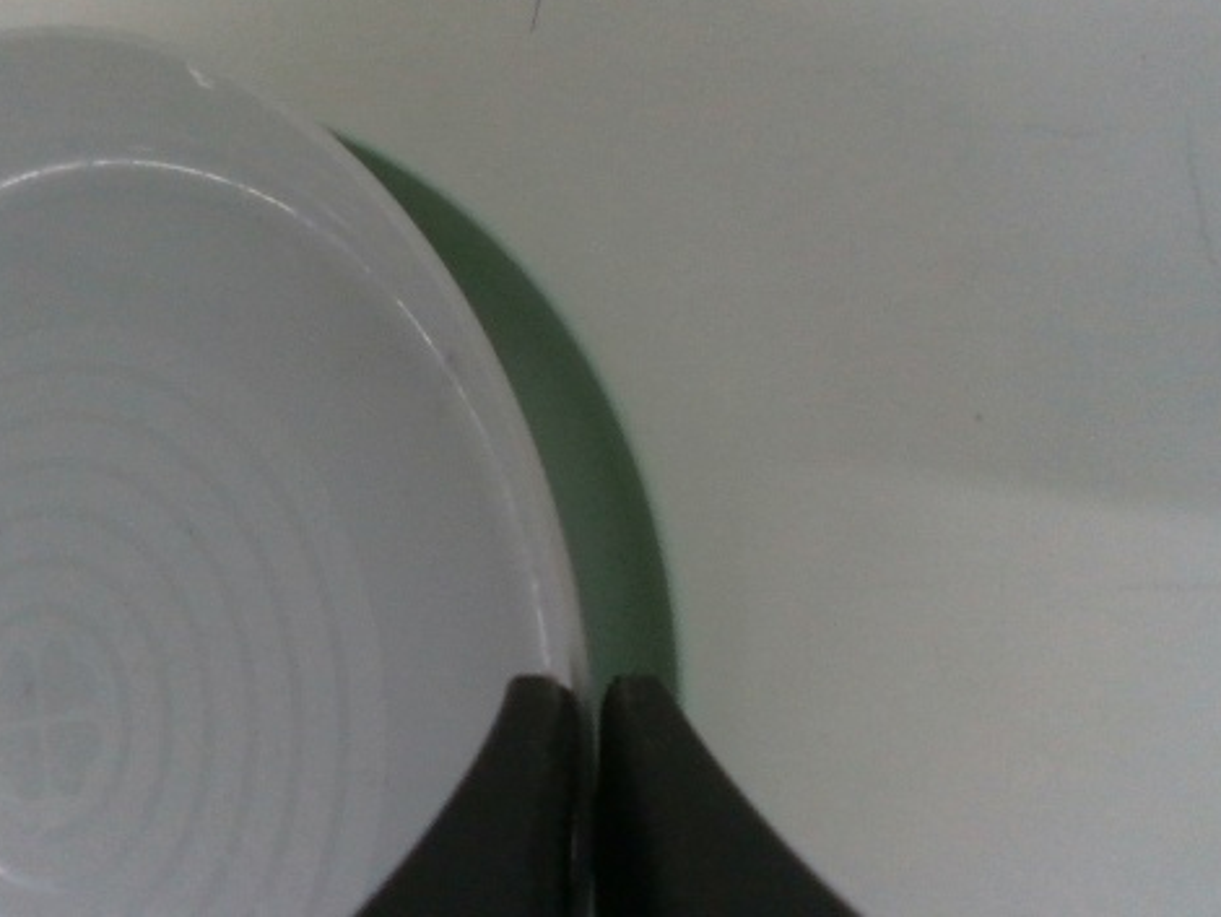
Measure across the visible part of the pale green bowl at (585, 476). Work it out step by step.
Actual size ≈ 8.8 cm
Edges: (438, 190), (670, 684)
Size in pixels = √((670 - 438)² + (684 - 190)²) = 546 px
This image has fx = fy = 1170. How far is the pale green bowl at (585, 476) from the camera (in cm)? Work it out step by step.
Depth = focal length · actual size / size in pixels = 1170 · 8.8 / 546 = 18.9 cm
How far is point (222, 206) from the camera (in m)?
0.174
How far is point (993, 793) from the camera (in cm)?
15.9
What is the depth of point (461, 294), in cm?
18.8
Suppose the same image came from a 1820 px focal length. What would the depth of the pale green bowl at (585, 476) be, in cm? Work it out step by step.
Depth = focal length · actual size / size in pixels = 1820 · 8.8 / 546 = 29.3 cm
